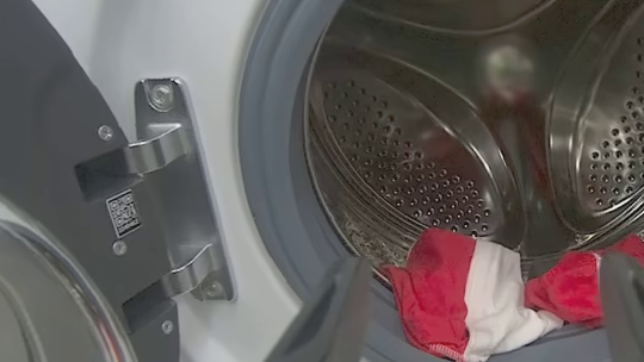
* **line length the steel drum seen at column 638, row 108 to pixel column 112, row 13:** 0.536 m.
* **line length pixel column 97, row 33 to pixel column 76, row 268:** 0.175 m.
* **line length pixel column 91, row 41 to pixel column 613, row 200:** 0.569 m.
